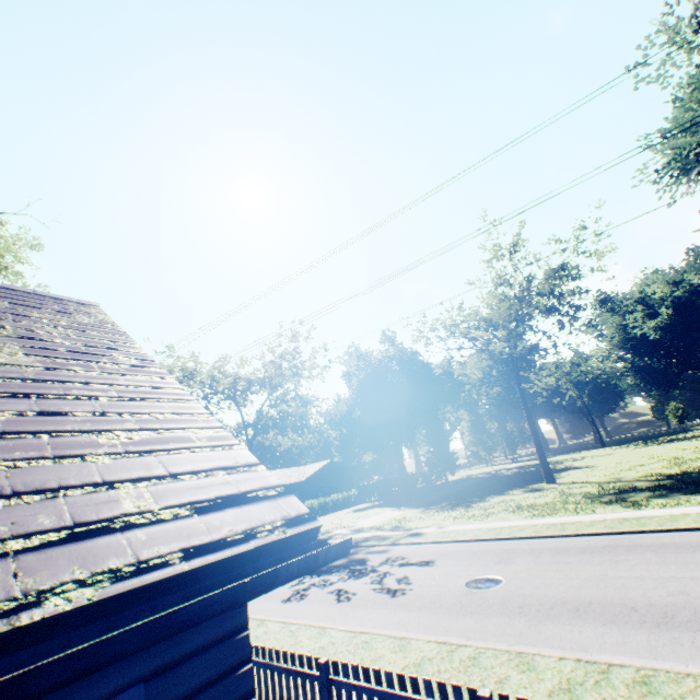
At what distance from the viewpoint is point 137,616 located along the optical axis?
63.9 inches

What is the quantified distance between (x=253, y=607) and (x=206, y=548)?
1389 cm

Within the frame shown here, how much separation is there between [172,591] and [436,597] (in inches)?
430

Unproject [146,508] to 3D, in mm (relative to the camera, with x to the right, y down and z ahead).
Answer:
(-1225, 949, 2102)

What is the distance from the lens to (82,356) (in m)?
4.11

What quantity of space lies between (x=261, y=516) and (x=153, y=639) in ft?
3.12

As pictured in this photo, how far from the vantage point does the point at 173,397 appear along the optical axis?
3834 mm

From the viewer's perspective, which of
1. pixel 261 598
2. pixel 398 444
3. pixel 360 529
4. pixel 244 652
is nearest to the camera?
pixel 244 652

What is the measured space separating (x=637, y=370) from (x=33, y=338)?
272 feet

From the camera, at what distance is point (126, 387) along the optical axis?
12.0 feet

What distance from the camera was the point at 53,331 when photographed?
15.0ft

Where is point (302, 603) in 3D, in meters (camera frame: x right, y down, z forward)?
(-1.65, 8.78, 12.13)

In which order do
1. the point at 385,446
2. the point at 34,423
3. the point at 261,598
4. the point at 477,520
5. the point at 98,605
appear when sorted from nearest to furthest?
the point at 98,605 < the point at 34,423 < the point at 261,598 < the point at 477,520 < the point at 385,446

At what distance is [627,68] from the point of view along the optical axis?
2953cm

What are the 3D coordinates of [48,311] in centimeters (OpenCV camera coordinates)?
(-467, -60, 543)

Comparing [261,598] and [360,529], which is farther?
[360,529]

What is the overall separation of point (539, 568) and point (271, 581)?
1229 centimetres

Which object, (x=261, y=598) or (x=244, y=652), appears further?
(x=261, y=598)

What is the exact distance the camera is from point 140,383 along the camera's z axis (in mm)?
3908

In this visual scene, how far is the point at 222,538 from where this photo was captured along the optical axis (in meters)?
2.07

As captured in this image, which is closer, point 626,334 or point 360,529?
point 360,529

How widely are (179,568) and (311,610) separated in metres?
11.9

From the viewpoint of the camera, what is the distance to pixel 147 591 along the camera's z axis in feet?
5.45
